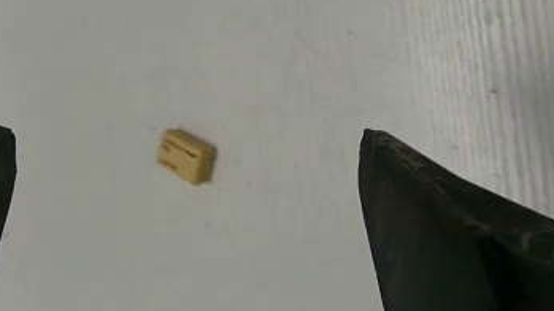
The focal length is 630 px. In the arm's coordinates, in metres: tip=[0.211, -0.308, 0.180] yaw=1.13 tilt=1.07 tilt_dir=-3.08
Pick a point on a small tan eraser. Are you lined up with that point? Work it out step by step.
Small tan eraser: at (183, 154)
Going straight down, the gripper lands at: (443, 109)
Offset right in the image ≈ -0.144 m
Offset up in the image ≈ -0.032 m
Image right, in the arm's axes = (cos(yaw), sin(yaw)) = (cos(1.13), sin(1.13)) = (0.427, 0.904)
Image up, in the arm's axes = (-sin(yaw), cos(yaw)) = (-0.904, 0.427)
Move = offset right · image right + offset up · image up = -0.144 · (0.427, 0.904) + (-0.032) · (-0.904, 0.427) = (-0.033, -0.144) m
Goal = tip + move = (0.211, -0.308) + (-0.033, -0.144) = (0.178, -0.452) m
Distance to move = √((-0.033)² + (-0.144)²) = 0.148 m
Lined up (within 0.02 m)? 0.148 ≥ 0.02, so no
